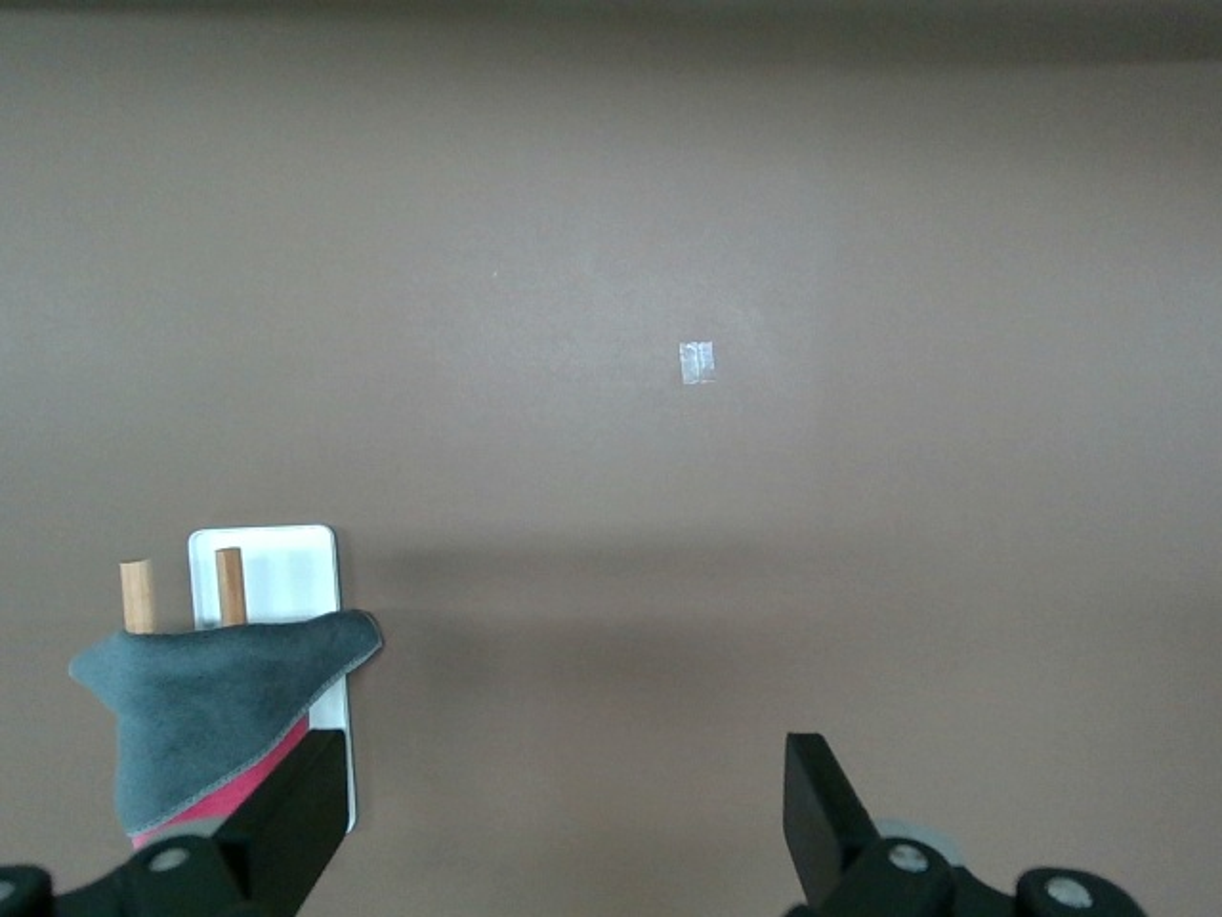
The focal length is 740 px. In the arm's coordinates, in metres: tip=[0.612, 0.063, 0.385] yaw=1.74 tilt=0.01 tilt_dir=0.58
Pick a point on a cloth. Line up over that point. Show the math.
Cloth: at (205, 702)
Spot straight below the gripper: (601, 496)
Gap right in the picture ≈ -0.236 m
Gap up in the picture ≈ -0.100 m
Picture right, in the arm's axes = (cos(yaw), sin(yaw)) = (cos(1.74), sin(1.74)) = (-0.168, 0.986)
Picture up, in the arm's axes = (-sin(yaw), cos(yaw)) = (-0.986, -0.168)
Move = gap right * picture right + gap up * picture up = -0.236 * (-0.168, 0.986) + (-0.100) * (-0.986, -0.168) = (0.138, -0.216) m
Target = tip + move = (0.612, 0.063) + (0.138, -0.216) = (0.750, -0.153) m
Distance to move = sqrt(0.138^2 + (-0.216)^2) = 0.256 m
Lined up before moving (within 0.02 m)? 0.256 >= 0.02, so no
